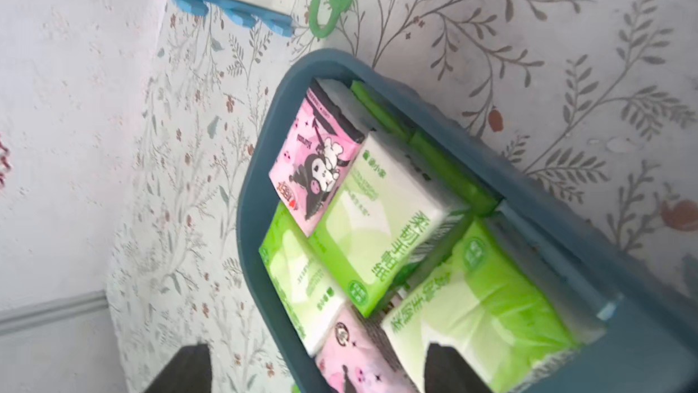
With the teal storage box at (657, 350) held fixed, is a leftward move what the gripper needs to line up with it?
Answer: No
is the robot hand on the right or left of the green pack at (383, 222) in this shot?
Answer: Left
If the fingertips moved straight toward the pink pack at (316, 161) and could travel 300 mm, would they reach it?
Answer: Yes
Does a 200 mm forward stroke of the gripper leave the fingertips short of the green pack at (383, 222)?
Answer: No
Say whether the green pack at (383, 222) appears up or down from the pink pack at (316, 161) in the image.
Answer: Down
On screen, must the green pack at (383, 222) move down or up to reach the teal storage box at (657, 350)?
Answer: Down
